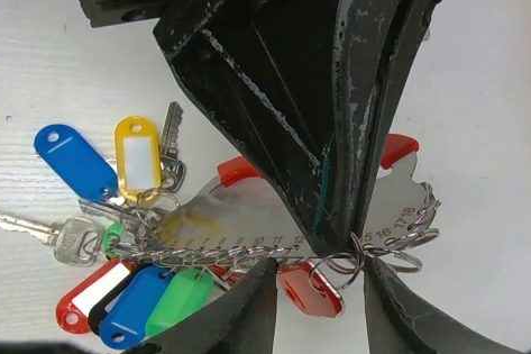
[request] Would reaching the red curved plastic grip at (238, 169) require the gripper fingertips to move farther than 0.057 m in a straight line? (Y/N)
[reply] Y
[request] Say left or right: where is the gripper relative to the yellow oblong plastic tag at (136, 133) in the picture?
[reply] Right
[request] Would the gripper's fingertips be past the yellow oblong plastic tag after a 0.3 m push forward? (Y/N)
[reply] Y
